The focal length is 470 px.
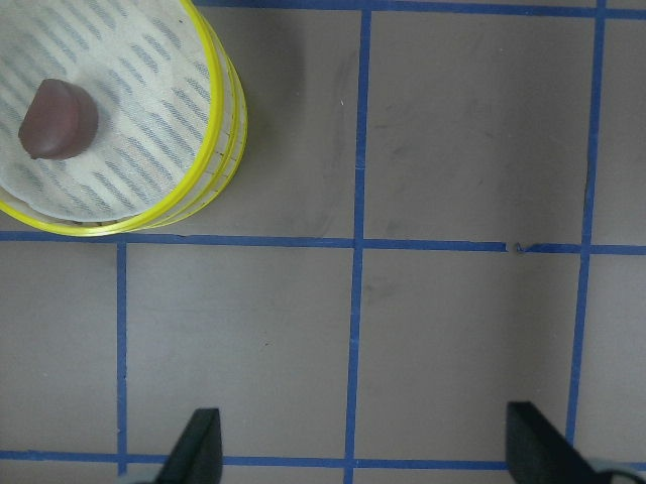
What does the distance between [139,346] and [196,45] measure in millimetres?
307

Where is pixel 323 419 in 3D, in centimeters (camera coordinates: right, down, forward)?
(-0.6, 19.4, 50.0)

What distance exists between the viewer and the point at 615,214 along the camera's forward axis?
484 mm

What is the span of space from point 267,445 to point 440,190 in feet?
1.075

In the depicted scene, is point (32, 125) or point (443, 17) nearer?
point (32, 125)

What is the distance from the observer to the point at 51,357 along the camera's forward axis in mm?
491

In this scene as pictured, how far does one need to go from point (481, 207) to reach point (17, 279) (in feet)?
1.602

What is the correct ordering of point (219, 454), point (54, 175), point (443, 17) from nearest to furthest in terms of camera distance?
point (219, 454), point (54, 175), point (443, 17)

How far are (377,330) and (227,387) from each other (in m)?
0.170

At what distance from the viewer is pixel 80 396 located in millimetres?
495

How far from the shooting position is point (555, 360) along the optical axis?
1.631ft

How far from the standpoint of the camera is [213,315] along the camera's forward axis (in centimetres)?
48.9

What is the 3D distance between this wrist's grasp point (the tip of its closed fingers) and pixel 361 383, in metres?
0.351

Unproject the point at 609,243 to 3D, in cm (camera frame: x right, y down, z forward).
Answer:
(29.3, 0.5, 48.6)

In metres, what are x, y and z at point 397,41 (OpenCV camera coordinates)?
(0.068, -0.197, 0.466)

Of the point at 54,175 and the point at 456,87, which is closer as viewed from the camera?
the point at 54,175

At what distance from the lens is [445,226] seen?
0.483 m

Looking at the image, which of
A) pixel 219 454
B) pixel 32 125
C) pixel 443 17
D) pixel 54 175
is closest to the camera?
pixel 219 454

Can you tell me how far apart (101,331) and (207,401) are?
0.134 meters

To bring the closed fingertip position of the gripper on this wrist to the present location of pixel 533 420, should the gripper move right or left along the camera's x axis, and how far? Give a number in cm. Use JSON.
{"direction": "right", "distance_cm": 4.6}

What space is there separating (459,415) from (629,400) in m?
0.185

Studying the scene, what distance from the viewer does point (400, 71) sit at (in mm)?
469

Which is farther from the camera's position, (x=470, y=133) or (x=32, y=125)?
(x=470, y=133)

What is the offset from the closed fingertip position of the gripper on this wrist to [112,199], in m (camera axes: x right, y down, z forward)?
(-0.193, -0.094, 0.232)

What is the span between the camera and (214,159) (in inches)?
14.63

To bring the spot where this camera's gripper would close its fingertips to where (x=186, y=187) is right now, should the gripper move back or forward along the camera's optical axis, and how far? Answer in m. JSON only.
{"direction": "forward", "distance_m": 0.193}

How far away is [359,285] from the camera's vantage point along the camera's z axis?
48.8 cm
